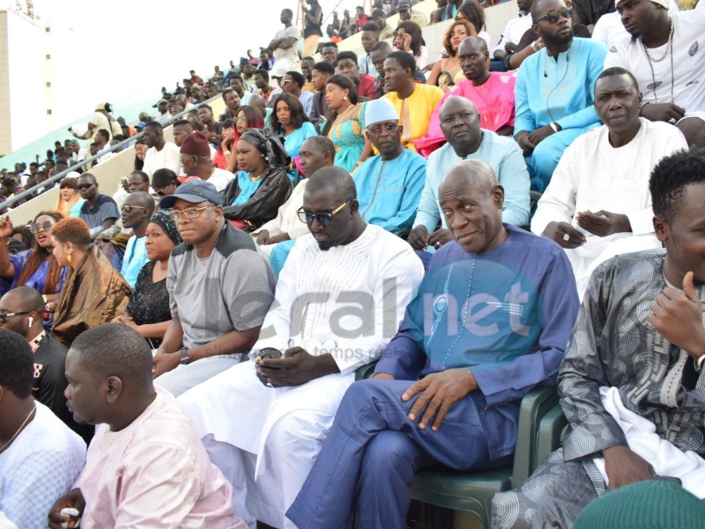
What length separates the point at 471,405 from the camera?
267 cm

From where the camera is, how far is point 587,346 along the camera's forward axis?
2417 mm

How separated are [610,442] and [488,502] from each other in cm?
57

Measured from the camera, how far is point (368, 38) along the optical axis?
1152 cm

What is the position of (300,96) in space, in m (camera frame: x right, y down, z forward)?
(-0.79, -2.54, 10.48)

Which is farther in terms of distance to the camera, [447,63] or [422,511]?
[447,63]

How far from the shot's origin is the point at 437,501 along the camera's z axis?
8.67ft

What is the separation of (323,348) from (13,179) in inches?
593

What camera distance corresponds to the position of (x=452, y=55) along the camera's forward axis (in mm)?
8084

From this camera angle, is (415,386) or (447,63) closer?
(415,386)

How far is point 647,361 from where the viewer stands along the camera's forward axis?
2.29 meters

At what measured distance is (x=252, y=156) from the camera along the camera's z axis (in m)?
6.10

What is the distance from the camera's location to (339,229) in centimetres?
363

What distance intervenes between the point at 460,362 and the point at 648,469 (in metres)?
0.99

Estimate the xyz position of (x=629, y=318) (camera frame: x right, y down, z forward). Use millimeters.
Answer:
(951, 184, 2347)

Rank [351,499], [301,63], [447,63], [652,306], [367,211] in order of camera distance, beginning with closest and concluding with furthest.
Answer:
[652,306]
[351,499]
[367,211]
[447,63]
[301,63]

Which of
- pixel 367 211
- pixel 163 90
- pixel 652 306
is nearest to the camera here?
pixel 652 306

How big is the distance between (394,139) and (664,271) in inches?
127

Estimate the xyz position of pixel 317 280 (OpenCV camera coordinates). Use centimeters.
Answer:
(-18, 9, 367)

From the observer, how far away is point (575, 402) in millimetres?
2346

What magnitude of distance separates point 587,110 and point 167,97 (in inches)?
584

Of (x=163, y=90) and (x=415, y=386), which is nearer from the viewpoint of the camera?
(x=415, y=386)

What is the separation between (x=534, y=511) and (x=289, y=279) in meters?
2.06
